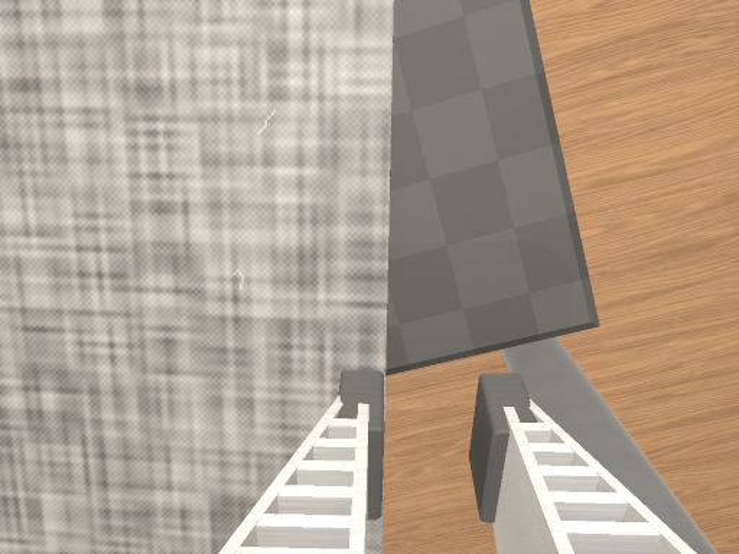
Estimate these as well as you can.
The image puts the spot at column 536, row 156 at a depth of 10.2 centimeters.
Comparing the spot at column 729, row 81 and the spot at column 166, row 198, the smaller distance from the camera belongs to the spot at column 166, row 198.
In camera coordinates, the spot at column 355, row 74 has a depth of 10.2 centimeters.
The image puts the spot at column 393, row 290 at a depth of 10.9 centimeters.
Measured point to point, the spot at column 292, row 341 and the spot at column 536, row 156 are 5.7 centimeters apart.
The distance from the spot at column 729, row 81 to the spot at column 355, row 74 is 97.8 centimeters.
